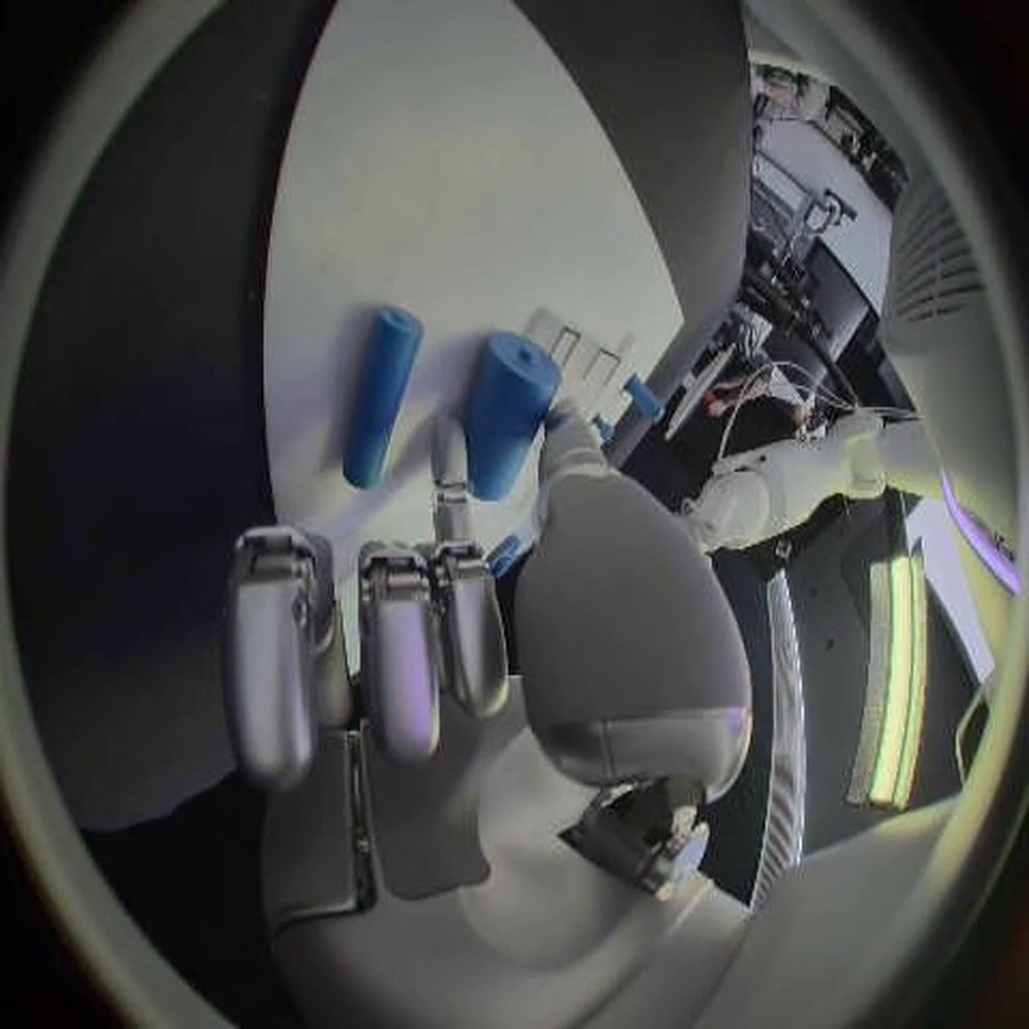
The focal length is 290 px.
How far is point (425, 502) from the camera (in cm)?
16.1
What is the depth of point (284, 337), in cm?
5.6
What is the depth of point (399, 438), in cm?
11.4
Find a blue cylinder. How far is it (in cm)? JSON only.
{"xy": [391, 352], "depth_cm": 7.0}
